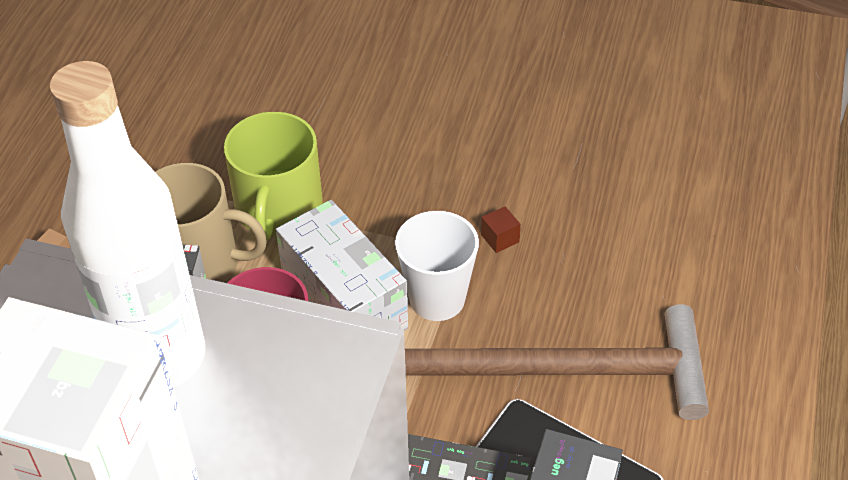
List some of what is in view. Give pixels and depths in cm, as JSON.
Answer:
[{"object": "box", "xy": [341, 265], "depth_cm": 119.7}, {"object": "cube", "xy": [500, 229], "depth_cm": 128.5}]

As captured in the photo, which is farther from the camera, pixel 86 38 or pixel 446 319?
pixel 86 38

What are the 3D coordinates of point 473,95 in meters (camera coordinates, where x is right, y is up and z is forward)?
(0.055, 0.160, 1.448)

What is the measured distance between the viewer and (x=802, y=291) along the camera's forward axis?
4.156 feet

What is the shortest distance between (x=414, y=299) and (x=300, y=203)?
15.9 centimetres

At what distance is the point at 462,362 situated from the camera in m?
1.188

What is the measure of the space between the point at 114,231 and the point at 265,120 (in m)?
0.627

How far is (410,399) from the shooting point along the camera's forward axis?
119.0 centimetres

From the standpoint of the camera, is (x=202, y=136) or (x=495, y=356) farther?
(x=202, y=136)

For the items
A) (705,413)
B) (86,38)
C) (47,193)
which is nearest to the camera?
(705,413)

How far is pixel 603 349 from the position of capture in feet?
3.919

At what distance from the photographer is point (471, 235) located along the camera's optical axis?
3.977ft

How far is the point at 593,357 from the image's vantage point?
118.8 centimetres

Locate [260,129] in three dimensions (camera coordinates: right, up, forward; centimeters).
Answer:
(-16.5, 11.1, 132.1)

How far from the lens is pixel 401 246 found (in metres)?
1.213

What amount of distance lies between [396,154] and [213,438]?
64.8cm

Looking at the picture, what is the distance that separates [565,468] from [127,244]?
16.15 inches

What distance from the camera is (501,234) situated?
1.283 metres
